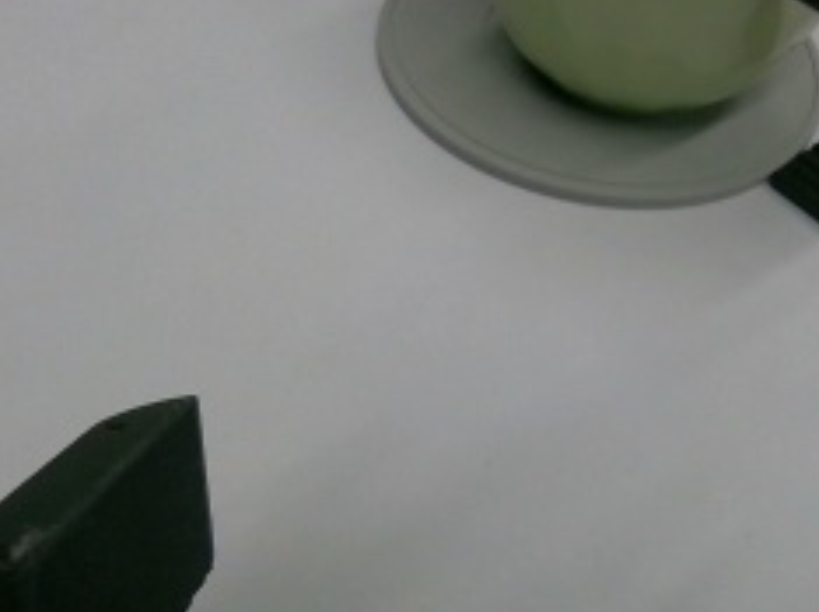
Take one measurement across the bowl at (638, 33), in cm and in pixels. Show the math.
Physical size ~ 8.3 cm
Edges: (509, 38), (799, 38)
Size in pixels = 799 - 509 = 290 px
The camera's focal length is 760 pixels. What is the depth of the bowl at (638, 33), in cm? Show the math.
Distance = focal length * physical size / size in pixels = 760 * 8.3 / 290 = 21.8 cm
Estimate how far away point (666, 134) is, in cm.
24.3
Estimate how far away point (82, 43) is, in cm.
26.0
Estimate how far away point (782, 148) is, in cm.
24.3
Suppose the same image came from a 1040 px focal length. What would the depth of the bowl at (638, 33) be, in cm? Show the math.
Distance = focal length * physical size / size in pixels = 1040 * 8.3 / 290 = 29.8 cm
